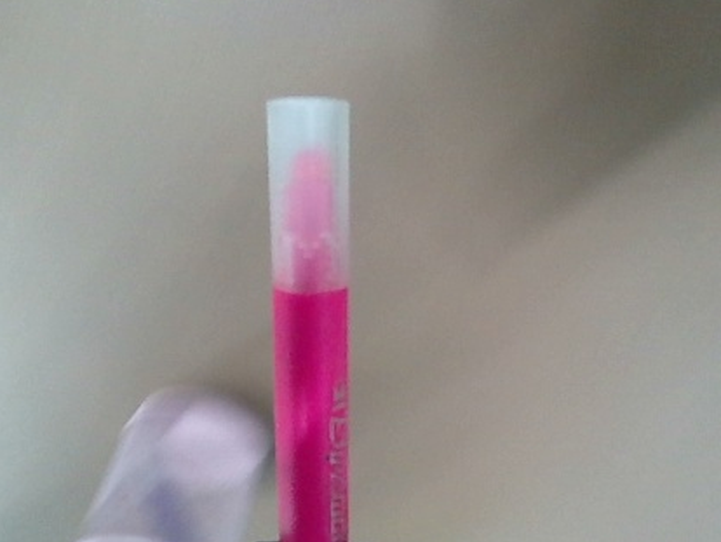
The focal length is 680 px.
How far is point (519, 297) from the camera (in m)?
0.30
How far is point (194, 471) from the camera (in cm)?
36.2
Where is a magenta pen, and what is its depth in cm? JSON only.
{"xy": [307, 128], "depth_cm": 11.8}
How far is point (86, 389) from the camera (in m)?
0.39
